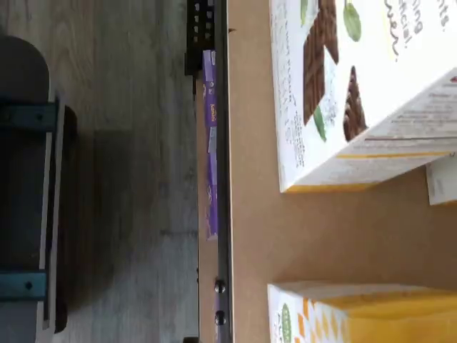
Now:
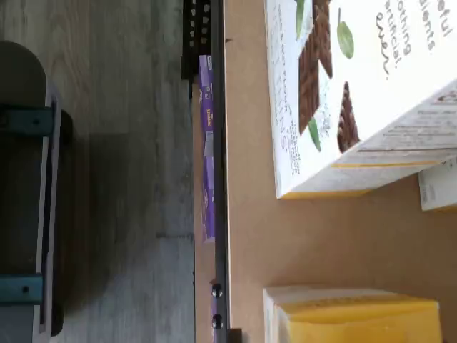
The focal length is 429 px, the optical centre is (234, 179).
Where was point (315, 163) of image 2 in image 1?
[320, 155]
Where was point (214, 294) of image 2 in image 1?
[217, 289]
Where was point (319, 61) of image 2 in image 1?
[325, 46]
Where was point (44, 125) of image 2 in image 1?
[48, 120]
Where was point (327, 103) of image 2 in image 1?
[333, 90]
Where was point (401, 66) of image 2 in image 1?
[411, 46]
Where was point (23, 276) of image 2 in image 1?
[26, 272]
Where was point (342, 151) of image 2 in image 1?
[348, 139]
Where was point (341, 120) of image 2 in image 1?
[347, 107]
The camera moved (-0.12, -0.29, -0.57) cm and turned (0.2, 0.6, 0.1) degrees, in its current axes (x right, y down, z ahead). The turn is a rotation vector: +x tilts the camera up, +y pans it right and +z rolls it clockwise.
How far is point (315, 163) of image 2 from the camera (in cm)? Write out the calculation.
In image 1: (320, 155)
Lens distortion: small
With the camera's turn undone = (320, 155) rotated by (-0.2, -0.6, -0.1) degrees = (315, 156)
Parallax in y = 156 − 163 = -7 px, too small to triangulate
Depth ≈ 18.3 cm
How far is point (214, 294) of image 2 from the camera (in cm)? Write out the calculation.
In image 1: (217, 289)
Lens distortion: small
With the camera's turn undone = (217, 289) rotated by (-0.2, -0.6, -0.1) degrees = (213, 291)
Parallax in y = 291 − 294 = -3 px, too small to triangulate
Depth ≈ 29.9 cm
